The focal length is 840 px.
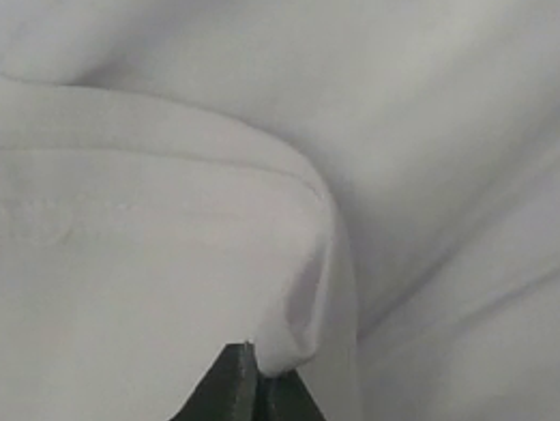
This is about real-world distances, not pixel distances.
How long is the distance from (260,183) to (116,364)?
0.059m

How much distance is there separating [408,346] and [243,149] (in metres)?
0.055

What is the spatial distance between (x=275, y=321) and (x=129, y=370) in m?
0.047

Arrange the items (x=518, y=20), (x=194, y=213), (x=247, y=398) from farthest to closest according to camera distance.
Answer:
1. (x=194, y=213)
2. (x=518, y=20)
3. (x=247, y=398)

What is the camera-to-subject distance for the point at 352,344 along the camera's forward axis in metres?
0.181

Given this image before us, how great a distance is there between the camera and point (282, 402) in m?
0.113

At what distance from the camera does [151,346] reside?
19.8 cm

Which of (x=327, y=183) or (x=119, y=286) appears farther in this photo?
(x=119, y=286)

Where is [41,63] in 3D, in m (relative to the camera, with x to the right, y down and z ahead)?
(-0.052, -0.032, 0.187)

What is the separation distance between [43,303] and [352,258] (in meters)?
0.077

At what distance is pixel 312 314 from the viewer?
0.178m

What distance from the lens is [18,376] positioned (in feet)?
0.674

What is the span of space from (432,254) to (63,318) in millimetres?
89

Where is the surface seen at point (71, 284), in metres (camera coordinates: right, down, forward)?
(-0.050, 0.018, 0.199)

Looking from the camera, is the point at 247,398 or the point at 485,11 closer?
the point at 247,398

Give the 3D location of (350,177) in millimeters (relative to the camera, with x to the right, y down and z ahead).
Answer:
(15, -7, 175)

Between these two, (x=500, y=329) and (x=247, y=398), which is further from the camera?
(x=500, y=329)

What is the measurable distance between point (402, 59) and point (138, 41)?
0.183 ft

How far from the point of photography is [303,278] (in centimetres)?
18.0

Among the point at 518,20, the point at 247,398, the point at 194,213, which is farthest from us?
the point at 194,213

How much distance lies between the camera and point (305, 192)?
0.581 ft

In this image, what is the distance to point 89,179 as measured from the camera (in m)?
0.192

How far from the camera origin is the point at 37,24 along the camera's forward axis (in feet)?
0.605
